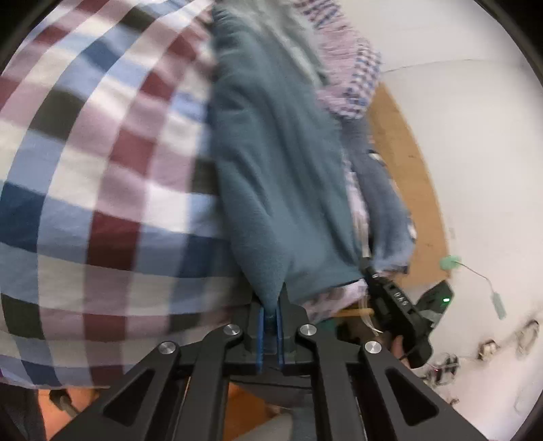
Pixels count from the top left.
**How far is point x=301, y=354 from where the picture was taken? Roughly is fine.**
3 in

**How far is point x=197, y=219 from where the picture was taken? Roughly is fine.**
5 in

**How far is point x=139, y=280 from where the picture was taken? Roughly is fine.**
4 in

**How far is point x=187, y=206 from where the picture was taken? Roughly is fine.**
4 in

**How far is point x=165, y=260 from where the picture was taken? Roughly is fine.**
4 in

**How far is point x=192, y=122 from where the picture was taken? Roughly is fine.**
5 in

